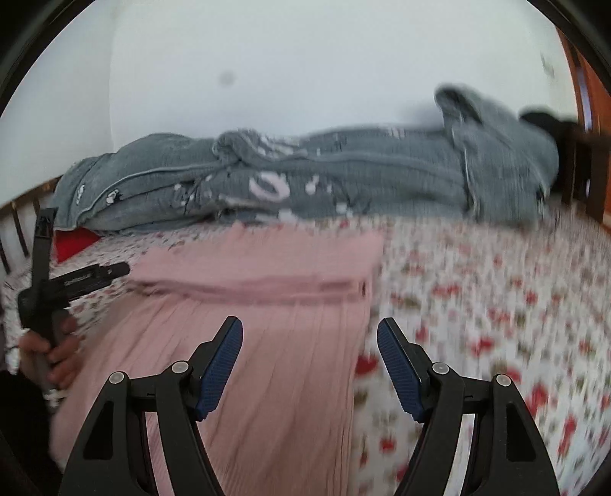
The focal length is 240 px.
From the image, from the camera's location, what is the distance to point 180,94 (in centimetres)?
70.8

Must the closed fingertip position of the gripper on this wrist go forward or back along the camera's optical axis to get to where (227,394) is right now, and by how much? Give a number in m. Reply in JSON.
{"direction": "forward", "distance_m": 0.021}

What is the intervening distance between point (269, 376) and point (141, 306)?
22.5 cm

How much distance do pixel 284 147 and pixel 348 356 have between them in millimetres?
602

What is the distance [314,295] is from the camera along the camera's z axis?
10.01 inches

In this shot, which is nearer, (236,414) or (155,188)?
(236,414)

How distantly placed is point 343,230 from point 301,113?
1.795ft

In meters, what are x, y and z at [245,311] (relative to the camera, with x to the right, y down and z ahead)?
(-0.069, 0.056, 0.243)

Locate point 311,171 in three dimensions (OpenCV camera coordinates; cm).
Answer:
(0.3, -19.4, 49.2)

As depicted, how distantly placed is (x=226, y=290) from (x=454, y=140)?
56.6cm

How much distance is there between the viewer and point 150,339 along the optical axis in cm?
20.7

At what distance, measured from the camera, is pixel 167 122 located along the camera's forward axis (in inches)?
30.41

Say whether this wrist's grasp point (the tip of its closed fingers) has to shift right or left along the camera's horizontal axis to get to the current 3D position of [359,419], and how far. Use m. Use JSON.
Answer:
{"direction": "right", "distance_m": 0.031}

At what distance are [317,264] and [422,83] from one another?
79.8 cm

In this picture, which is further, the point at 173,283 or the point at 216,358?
the point at 173,283

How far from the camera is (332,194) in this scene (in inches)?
19.28

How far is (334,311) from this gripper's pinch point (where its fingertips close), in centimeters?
10.3

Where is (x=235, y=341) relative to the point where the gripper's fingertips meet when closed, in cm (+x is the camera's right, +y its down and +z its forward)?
(-3.6, 0.2, -2.7)

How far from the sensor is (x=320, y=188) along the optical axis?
490mm

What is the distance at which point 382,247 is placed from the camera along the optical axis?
1.146 feet

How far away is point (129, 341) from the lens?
0.659ft

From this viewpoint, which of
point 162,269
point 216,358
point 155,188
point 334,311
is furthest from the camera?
point 155,188

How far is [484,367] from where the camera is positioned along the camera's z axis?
13.0 centimetres

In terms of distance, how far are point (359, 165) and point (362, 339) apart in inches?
15.14

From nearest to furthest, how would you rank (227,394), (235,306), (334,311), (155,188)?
(227,394) → (334,311) → (235,306) → (155,188)

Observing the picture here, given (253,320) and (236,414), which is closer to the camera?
(236,414)

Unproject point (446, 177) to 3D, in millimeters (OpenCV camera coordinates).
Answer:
(296, -179, 427)
